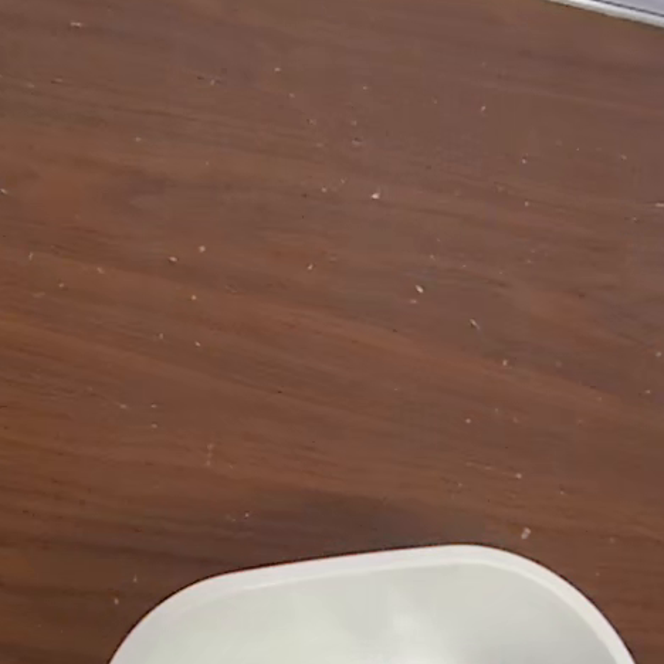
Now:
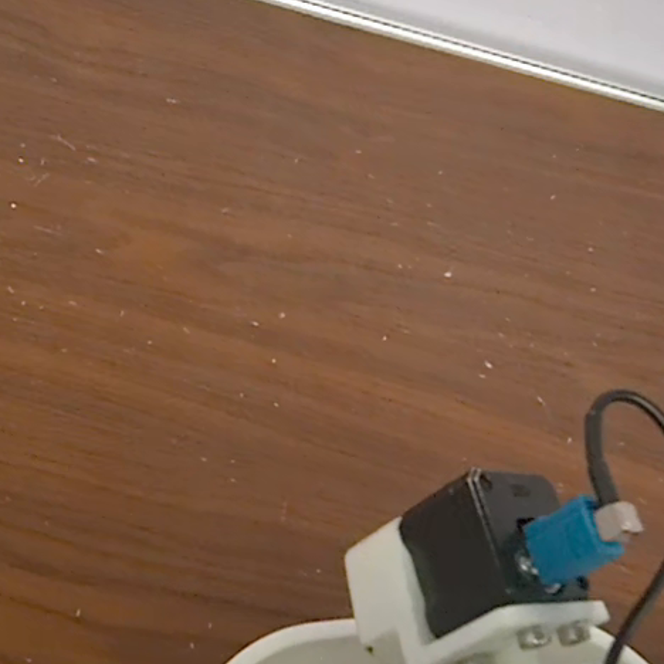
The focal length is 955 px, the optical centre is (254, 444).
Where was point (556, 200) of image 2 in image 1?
[488, 112]
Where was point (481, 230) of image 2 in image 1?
[410, 148]
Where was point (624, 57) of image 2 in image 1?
out of view
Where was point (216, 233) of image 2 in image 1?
[130, 165]
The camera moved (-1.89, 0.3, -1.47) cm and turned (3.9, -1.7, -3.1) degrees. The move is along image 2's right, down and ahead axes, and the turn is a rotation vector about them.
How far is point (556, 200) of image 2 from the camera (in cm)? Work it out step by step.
Same point in image 1: (488, 112)
Lens distortion: small, but non-square pixels can throw off triangulation
Depth ≈ 51.0 cm
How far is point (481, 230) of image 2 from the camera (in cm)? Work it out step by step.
Same point in image 1: (410, 148)
Lens distortion: small, but non-square pixels can throw off triangulation
Depth ≈ 48.6 cm
